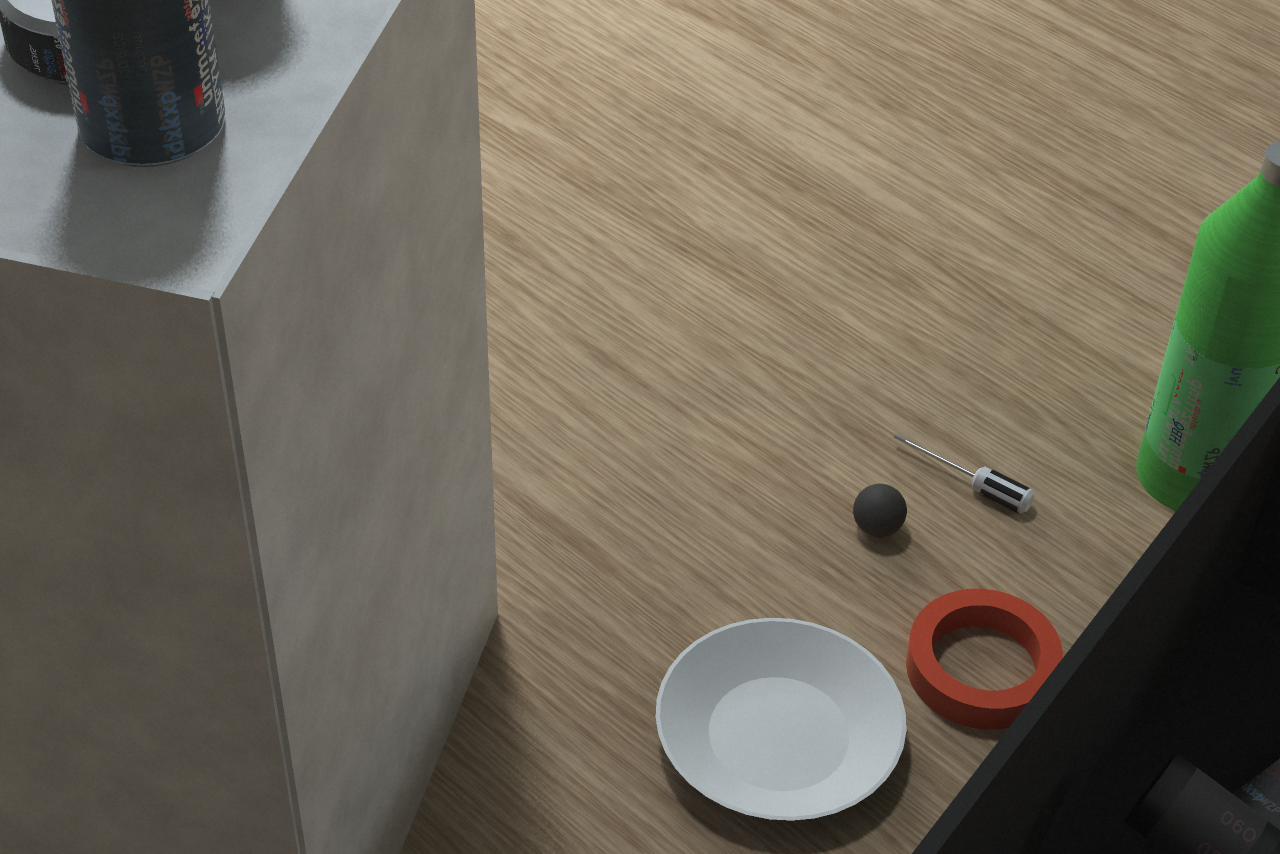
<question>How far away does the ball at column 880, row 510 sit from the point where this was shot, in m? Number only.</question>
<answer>1.59</answer>
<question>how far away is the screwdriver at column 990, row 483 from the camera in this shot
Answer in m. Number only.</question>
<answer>1.63</answer>
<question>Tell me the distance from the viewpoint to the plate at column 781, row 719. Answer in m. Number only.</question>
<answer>1.49</answer>
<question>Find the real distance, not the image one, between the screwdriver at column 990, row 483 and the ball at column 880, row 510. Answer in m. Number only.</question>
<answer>0.10</answer>
